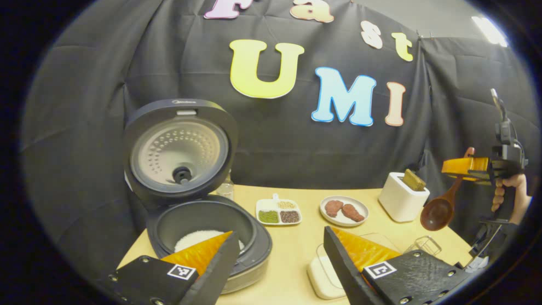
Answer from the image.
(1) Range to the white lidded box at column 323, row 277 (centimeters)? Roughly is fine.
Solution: 28
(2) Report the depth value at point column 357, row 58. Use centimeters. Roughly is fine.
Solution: 72
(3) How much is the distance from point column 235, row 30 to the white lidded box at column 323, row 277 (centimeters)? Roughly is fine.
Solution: 108
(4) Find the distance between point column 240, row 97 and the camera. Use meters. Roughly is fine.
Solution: 0.74
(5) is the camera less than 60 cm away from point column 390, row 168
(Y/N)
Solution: N.
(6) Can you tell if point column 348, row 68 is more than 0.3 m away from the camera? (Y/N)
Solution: Y.
